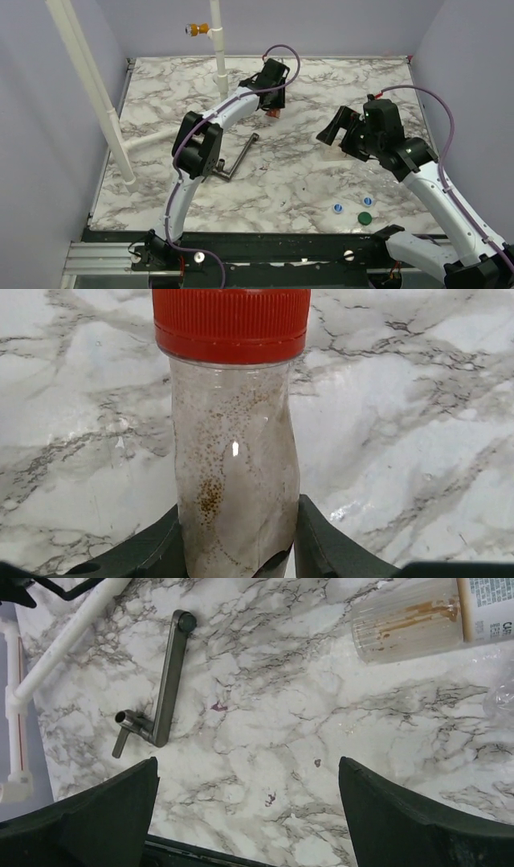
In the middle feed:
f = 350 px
Q1. How big is the sideways gap from the hand to the bottle at column 234, row 442, and which way, in mm? Roughly is fine.
A1. 1 to the left

Q2. Please say distance from gripper finger tip until the red cap at column 231, row 308. I need it in mm. Roughly is fine. Just the number.
A2. 89

Q3. the depth at the bottle at column 234, row 442, in mm? Roughly is fine. Just the number.
A3. 94

